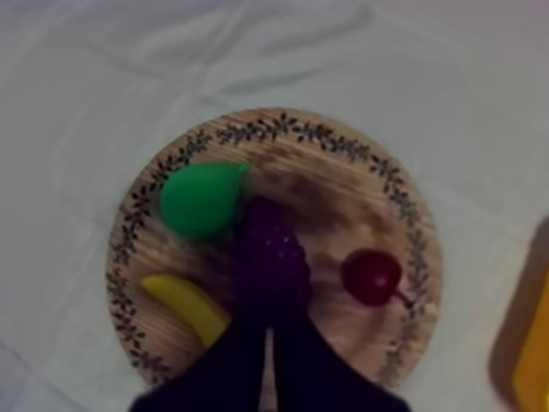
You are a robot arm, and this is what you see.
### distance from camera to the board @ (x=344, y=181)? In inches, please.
Maybe 15.3 inches.

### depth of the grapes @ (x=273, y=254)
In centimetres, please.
Looks like 33.1 centimetres.

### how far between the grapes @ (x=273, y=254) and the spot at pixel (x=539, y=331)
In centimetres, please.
Roughly 25.8 centimetres.

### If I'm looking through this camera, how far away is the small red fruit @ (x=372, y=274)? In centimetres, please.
It's about 33.3 centimetres away.

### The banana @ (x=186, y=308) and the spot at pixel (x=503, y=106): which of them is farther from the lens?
The spot at pixel (x=503, y=106) is deeper.

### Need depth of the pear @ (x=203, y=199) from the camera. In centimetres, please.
Close to 33.7 centimetres.

